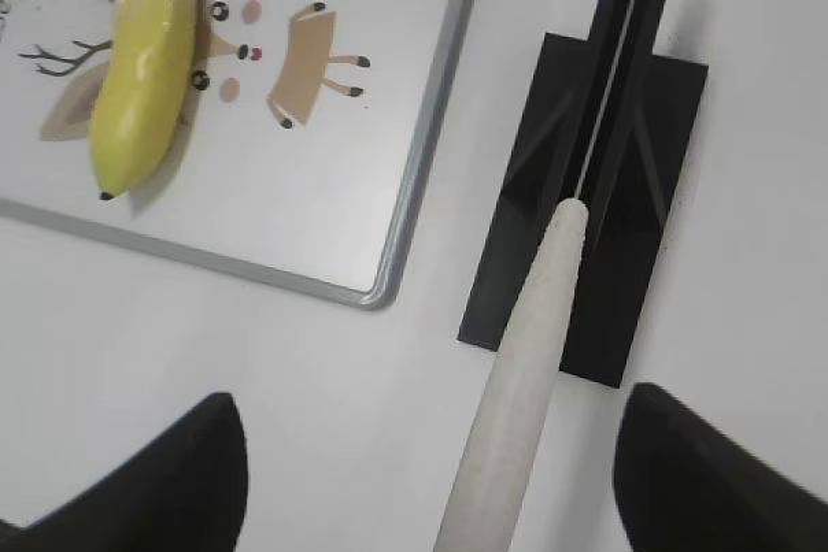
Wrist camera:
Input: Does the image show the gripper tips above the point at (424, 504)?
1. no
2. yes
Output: 2.
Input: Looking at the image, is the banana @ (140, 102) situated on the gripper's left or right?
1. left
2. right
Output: 1.
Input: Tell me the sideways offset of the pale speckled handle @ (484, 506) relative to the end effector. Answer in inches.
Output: 0.5 in to the right.
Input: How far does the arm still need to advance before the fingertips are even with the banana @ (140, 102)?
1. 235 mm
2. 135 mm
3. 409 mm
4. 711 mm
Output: 1.
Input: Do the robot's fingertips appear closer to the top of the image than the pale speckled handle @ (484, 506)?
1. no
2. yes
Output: 2.
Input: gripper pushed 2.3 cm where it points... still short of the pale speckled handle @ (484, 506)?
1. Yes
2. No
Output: 1.
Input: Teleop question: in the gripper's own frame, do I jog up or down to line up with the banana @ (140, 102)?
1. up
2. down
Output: 1.
